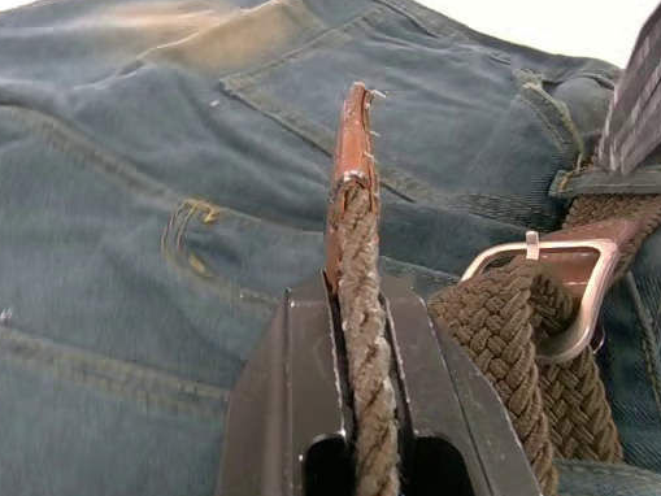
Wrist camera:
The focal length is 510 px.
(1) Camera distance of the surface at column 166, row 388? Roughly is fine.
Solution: About 16 cm.
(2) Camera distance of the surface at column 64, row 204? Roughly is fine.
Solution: About 21 cm.
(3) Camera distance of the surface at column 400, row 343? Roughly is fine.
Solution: About 7 cm.
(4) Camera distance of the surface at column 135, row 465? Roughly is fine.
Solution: About 14 cm.
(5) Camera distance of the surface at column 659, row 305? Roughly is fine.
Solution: About 16 cm.
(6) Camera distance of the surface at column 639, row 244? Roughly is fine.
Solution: About 17 cm.
